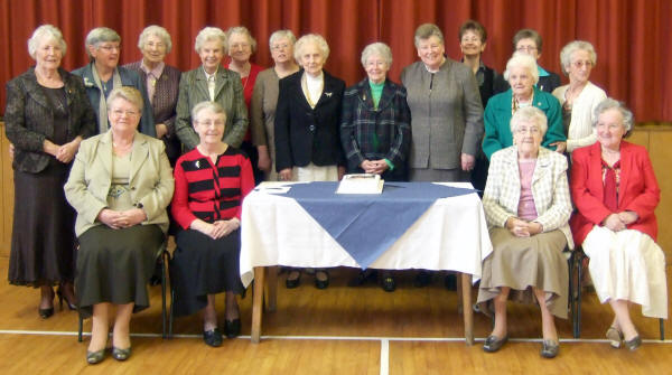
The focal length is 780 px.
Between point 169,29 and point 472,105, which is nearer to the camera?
point 472,105

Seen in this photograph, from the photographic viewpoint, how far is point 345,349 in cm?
369

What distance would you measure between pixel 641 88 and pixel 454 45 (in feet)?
4.12

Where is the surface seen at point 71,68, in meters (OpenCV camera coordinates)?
(-1.86, -0.83, 5.50)

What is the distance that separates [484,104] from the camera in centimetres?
475

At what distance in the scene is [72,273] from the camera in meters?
4.17

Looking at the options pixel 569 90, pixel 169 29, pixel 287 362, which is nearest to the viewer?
pixel 287 362

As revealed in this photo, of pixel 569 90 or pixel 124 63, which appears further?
pixel 124 63

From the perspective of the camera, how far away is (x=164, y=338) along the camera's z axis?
12.6ft

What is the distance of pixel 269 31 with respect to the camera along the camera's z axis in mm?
5285

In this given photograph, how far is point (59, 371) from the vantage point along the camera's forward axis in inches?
135

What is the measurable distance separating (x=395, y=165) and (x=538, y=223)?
0.99 metres

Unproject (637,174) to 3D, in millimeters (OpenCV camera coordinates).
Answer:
(1482, -66, 3842)

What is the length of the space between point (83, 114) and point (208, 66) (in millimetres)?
752

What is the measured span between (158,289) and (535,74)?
2521mm

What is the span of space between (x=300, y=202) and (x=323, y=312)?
835 millimetres

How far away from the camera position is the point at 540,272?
3607 millimetres

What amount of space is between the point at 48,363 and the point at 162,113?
1.59 metres

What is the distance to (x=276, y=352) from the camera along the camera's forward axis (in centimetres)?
367

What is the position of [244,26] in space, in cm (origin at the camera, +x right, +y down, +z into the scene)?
(-62, -110, 535)

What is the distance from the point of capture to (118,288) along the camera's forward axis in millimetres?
3578

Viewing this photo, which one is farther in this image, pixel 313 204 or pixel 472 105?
pixel 472 105

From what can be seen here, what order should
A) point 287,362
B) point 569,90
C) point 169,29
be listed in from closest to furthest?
1. point 287,362
2. point 569,90
3. point 169,29
